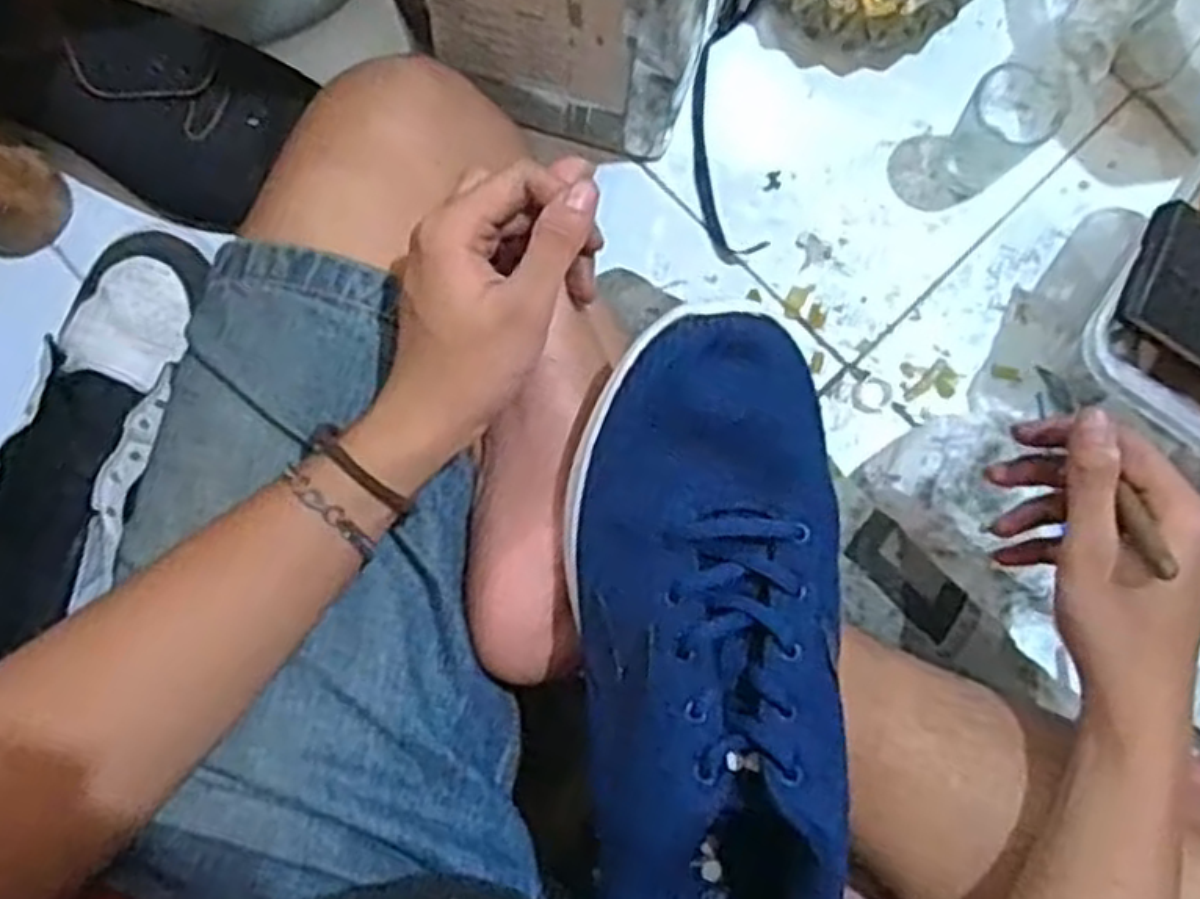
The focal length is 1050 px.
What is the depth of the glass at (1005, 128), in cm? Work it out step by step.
Edge pixels: (947, 174), (1064, 79)
Physical size ≈ 8.9 cm
Size in the image = sqrt((1064 - 947)^2 + (174 - 79)^2) = 151 px
Distance = focal length * physical size / size in the image = 1050 * 8.9 / 151 = 61.9 cm
